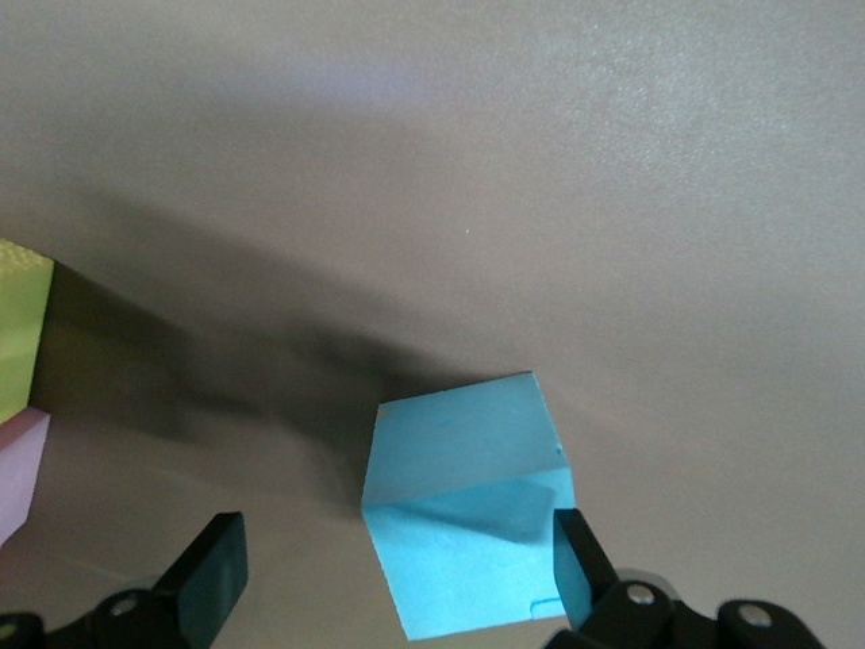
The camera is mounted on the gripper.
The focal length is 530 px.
**In terms of the image's left and right, which way does the light blue block @ 466,472 go to reach the pink block @ 22,433?
A) right B) left**
B) left

**Relative to the light blue block @ 466,472, which way is the green block @ 25,271 in the photo: right or left?
A) left B) right**
A) left

**Up or down: where is the light blue block @ 466,472 in the image relative to the green block @ 25,271?
A) up B) down**
B) down

**Looking at the frame, which way is the green block @ 25,271 from the pink block @ 22,433, up or down?
A) up B) down**
A) up

